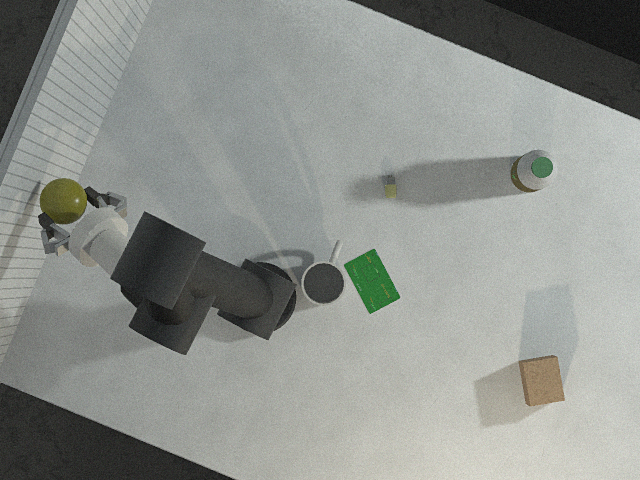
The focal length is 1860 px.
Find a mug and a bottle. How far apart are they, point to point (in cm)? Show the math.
Mug: at (324, 280), depth ≈ 282.3 cm
Bottle: at (533, 171), depth ≈ 264.8 cm
Gap across the image ≈ 33.8 cm
Depth gap = 282.3 - 264.8 = 17.5 cm
Straight-line distance = √(gap across the image² + depth gap²) = √(33.8² + 17.5²) = 38.1 cm
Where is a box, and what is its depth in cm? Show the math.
Pixel: (541, 380)
Edges: (537, 358), (545, 403)
Span in pixels = √((545 - 537)² + (403 - 358)²) = 46 px
Real span ≈ 6.8 cm
Depth = focal length · real span / span in pixels = 1860 · 6.8 / 46 = 275.0 cm
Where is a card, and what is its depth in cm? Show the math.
Pixel: (372, 281)
Edges: (359, 257), (385, 305)
Span in pixels = √((385 - 359)² + (305 - 257)²) = 55 px
Real span ≈ 8.4 cm
Depth = focal length · real span / span in pixels = 1860 · 8.4 / 55 = 284.1 cm
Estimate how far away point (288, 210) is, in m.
2.829
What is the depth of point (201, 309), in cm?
234.6
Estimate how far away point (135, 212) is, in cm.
282.9
